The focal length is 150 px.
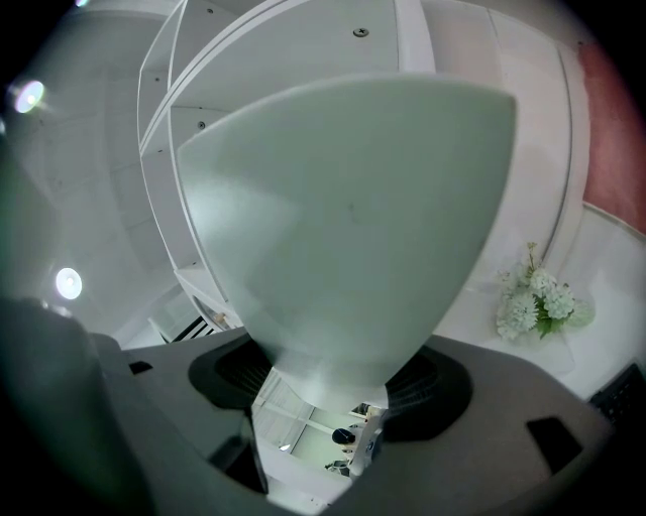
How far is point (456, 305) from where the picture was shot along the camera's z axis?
0.251 m

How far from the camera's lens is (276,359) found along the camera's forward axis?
0.067 metres

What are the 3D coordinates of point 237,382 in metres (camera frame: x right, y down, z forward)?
(-0.038, 0.055, 0.050)

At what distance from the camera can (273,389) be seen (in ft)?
6.597

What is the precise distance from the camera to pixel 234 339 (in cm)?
6.0

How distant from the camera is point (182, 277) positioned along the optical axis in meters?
0.379

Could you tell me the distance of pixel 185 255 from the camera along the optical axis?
0.421 metres

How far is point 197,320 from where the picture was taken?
194.3 cm

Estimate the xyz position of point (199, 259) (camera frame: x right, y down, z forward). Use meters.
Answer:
(-0.450, 0.012, 0.461)

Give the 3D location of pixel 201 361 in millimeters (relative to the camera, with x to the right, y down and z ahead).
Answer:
(-46, 39, 41)

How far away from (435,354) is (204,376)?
0.278 ft

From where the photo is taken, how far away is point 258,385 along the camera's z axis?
0.064m

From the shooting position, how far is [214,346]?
5.1cm
